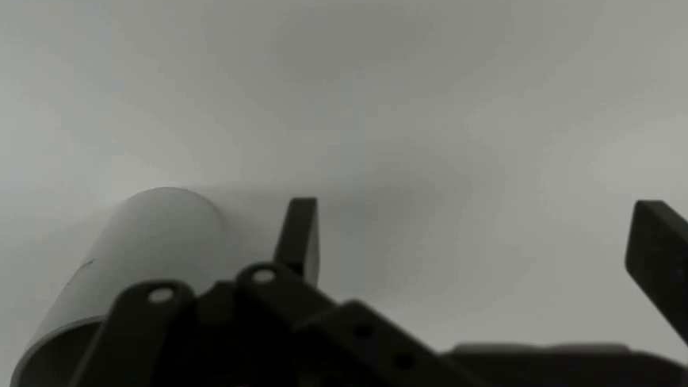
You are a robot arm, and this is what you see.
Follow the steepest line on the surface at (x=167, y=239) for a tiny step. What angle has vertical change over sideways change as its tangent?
82 degrees

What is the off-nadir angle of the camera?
28 degrees

